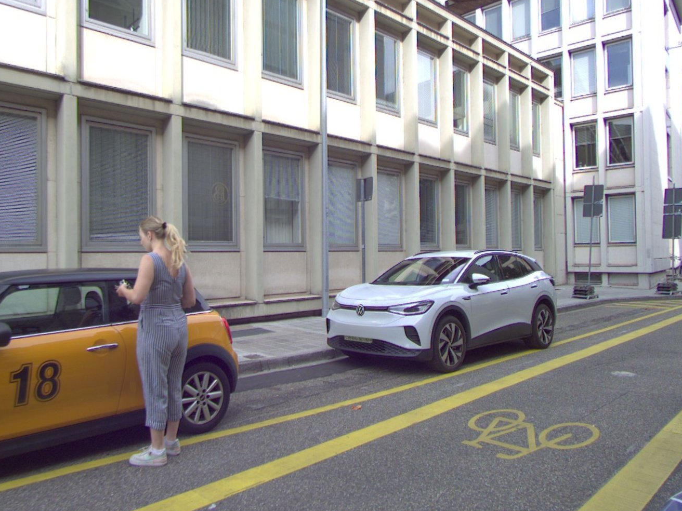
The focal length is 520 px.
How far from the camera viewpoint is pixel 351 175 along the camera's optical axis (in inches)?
527

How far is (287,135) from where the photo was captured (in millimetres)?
11329

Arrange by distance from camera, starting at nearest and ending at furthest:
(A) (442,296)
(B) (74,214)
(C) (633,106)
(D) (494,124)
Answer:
1. (A) (442,296)
2. (B) (74,214)
3. (D) (494,124)
4. (C) (633,106)

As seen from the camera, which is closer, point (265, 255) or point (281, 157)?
point (265, 255)

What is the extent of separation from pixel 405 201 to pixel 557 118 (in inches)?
473

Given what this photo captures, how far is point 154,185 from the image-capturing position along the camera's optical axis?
9152 mm

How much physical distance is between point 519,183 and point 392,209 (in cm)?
799

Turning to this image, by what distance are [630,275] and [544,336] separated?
16961 millimetres

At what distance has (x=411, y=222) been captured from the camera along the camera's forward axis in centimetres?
1507

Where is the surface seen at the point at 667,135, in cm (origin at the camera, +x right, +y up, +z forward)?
(1518, 546, 2640)

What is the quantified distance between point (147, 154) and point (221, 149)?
1890 millimetres

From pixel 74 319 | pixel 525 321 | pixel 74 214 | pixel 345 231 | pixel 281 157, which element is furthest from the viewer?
pixel 345 231

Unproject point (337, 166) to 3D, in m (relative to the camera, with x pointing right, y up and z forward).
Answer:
(-0.13, 2.15, 13.05)

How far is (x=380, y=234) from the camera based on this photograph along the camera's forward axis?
46.8 ft

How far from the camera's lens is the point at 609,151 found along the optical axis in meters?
23.9

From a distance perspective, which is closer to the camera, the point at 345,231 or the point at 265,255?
the point at 265,255

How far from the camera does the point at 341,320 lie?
7429 mm

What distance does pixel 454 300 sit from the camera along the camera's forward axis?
7.15 metres

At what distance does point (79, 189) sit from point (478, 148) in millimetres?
13483

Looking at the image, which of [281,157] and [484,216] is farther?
[484,216]

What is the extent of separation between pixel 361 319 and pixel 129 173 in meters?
5.23

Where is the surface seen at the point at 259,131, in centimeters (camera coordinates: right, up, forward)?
(-172, 251, 1061)

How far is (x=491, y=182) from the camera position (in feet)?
62.1
